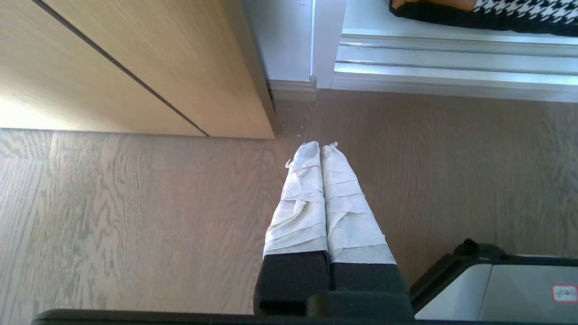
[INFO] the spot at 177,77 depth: 39 cm.
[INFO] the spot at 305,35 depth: 49 cm.
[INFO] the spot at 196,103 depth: 48 cm.
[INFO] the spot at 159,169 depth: 71 cm.
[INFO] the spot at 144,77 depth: 40 cm.
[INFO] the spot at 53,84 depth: 43 cm.
